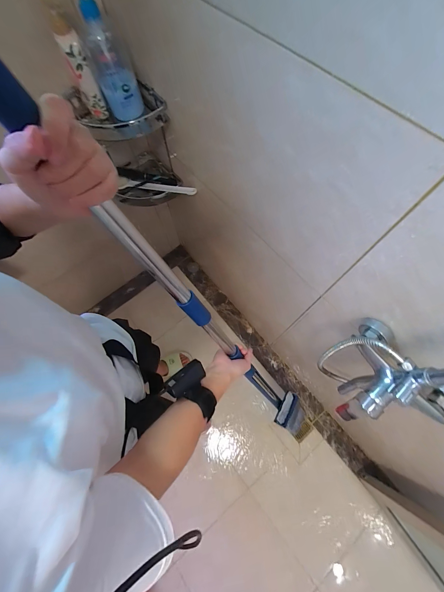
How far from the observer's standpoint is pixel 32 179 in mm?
203

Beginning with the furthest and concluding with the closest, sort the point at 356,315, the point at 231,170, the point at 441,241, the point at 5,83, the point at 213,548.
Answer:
1. the point at 213,548
2. the point at 231,170
3. the point at 356,315
4. the point at 441,241
5. the point at 5,83

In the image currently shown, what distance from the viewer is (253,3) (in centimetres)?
36.5

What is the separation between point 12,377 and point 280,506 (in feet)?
4.12

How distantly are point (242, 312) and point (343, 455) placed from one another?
75.4 cm

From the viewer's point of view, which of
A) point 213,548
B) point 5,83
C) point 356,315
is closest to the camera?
point 5,83

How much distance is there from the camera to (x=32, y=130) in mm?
169

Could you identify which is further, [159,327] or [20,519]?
[159,327]

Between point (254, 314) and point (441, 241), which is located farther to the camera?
point (254, 314)

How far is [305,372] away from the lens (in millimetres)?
1225

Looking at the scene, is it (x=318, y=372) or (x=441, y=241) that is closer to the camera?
(x=441, y=241)

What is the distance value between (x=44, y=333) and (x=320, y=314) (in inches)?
23.70

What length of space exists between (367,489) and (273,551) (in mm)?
449

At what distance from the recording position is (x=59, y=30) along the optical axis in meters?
0.42

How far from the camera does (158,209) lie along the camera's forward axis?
39.20 inches

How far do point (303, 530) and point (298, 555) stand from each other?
0.298 ft

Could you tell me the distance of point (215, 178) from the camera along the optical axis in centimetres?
69.8

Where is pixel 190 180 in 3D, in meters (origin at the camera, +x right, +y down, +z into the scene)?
(-0.102, -0.363, 0.776)

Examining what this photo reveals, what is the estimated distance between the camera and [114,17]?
461 millimetres

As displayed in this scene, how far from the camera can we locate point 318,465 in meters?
1.12

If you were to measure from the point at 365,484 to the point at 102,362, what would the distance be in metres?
1.21

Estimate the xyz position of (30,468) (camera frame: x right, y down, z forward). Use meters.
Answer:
(-0.133, 0.119, 0.175)

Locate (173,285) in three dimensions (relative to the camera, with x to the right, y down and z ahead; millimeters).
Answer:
(-69, -16, 355)
